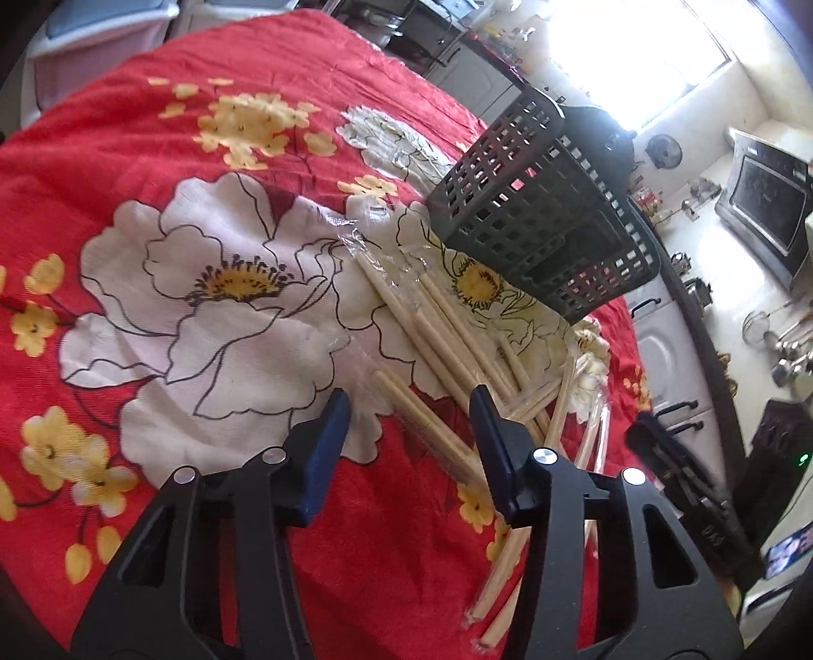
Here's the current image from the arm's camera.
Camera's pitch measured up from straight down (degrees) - 45°
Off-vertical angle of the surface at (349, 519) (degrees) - 90°
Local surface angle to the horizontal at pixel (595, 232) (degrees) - 84°
